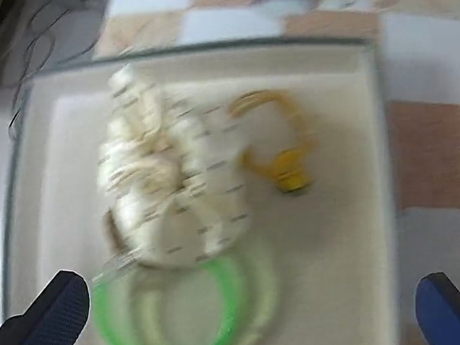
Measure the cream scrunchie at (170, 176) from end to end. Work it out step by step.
Real size ≈ 8.5 cm
Endpoints: (163, 92), (181, 267)
Apparent size = √((181 - 163)² + (267 - 92)²) = 176 px
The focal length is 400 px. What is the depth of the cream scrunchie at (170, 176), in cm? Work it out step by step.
Distance from the camera = focal length · real size / apparent size = 400 · 8.5 / 176 = 19.3 cm
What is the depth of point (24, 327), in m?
0.08
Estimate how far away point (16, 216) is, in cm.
20.3
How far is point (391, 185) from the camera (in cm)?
17.7
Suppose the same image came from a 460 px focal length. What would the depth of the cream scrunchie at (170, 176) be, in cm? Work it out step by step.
Distance from the camera = focal length · real size / apparent size = 460 · 8.5 / 176 = 22.2 cm
